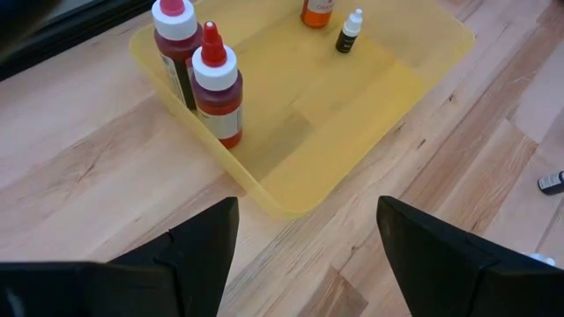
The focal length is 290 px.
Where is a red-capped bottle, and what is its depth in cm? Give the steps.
Position in the image: (218, 78)
Endpoints: (193, 85), (241, 85)
Apparent size = 241 - 193 = 48 px
True size ≈ 3.0 cm
Distance from the camera = focal length * true size / apparent size = 290 * 3.0 / 48 = 18.1 cm
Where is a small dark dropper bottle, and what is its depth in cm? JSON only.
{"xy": [351, 27], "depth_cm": 29.5}
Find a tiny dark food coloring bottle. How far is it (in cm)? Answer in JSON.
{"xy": [549, 181], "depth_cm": 28.2}
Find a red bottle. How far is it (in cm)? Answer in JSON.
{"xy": [179, 32], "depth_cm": 18.6}
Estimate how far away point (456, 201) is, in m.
0.27
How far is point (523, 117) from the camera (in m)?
0.32
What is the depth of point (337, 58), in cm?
31.8
